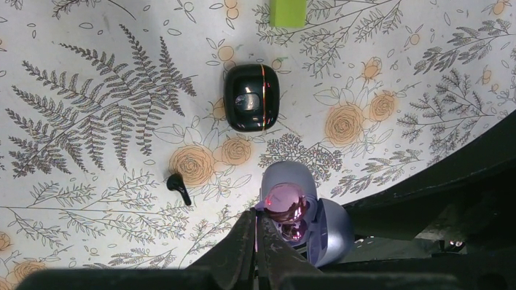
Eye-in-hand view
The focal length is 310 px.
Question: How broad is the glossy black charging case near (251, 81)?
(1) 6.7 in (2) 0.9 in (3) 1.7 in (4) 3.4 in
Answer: 3

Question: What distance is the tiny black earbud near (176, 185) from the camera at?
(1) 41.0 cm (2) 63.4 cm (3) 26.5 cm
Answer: 3

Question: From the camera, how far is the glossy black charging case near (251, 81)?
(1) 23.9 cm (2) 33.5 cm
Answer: 1

